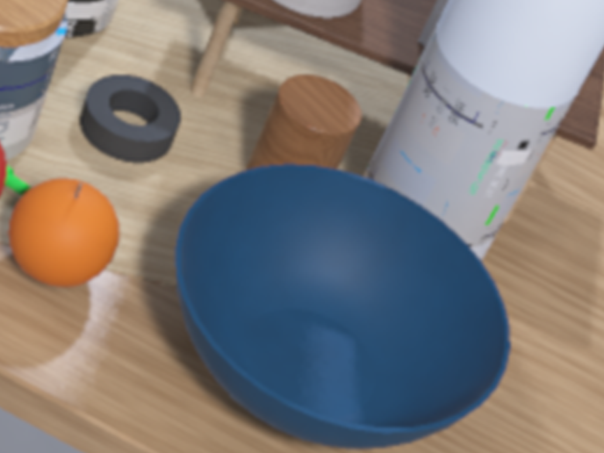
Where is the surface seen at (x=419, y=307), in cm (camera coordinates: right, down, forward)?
(6.8, 4.7, 98.9)

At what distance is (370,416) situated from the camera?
94.4cm

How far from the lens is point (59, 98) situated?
1054 mm

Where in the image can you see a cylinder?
[307,124]

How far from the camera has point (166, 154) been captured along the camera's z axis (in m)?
1.049

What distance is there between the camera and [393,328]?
989 millimetres

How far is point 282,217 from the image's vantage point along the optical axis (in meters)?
0.988

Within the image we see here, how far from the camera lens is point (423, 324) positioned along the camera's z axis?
3.229 ft

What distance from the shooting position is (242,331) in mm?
960

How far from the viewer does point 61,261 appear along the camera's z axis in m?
0.909
